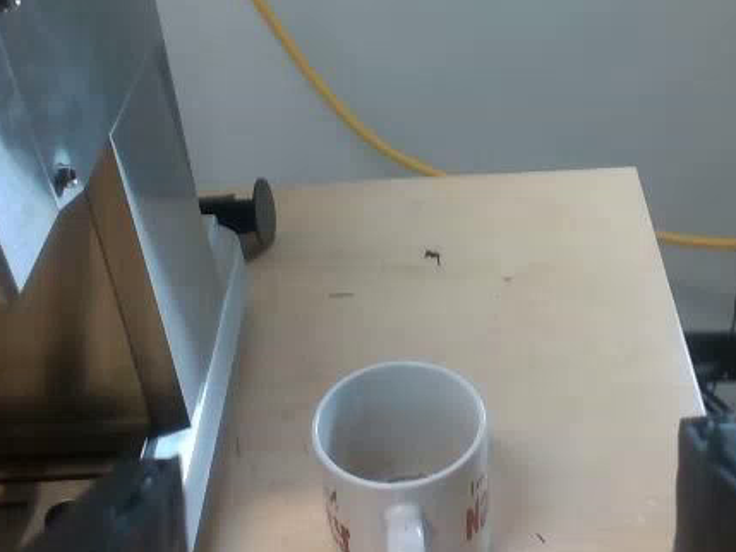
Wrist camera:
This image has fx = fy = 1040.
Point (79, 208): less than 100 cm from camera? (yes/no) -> yes
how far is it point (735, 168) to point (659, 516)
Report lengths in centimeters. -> 85.2 cm
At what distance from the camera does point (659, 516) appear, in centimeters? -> 54.5 cm
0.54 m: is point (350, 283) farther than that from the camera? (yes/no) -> yes
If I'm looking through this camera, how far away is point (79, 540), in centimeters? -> 9.4 cm
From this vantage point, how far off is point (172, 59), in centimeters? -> 127.5 cm
